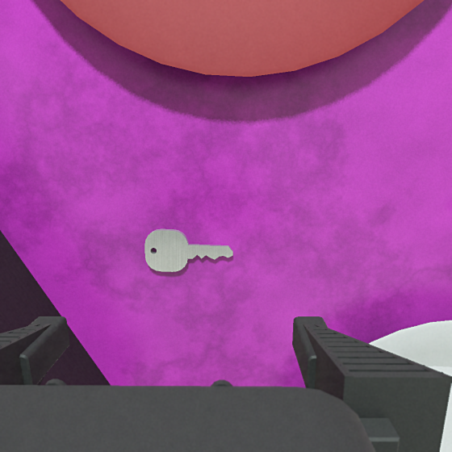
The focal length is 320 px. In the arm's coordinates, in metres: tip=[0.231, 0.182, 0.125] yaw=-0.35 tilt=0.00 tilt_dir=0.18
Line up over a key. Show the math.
Key: pixel (177, 250)
Going straight down, the gripper lands at: (200, 257)
Offset right in the image: about -0.013 m
Offset up in the image: about 0.005 m
Image right, in the arm's axes = (cos(yaw), sin(yaw)) = (cos(-0.35), sin(-0.35)) = (0.939, -0.343)
Image up, in the arm's axes = (-sin(yaw), cos(yaw)) = (0.343, 0.939)
Move = offset right * image right + offset up * image up = -0.013 * (0.939, -0.343) + 0.005 * (0.343, 0.939) = (-0.010, 0.009) m
Goal = tip + move = (0.231, 0.182) + (-0.010, 0.009) = (0.221, 0.191) m
Length of the move = sqrt((-0.010)^2 + 0.009^2) = 0.013 m
Lined up already (within 0.02 m)? 0.013 < 0.02, so yes
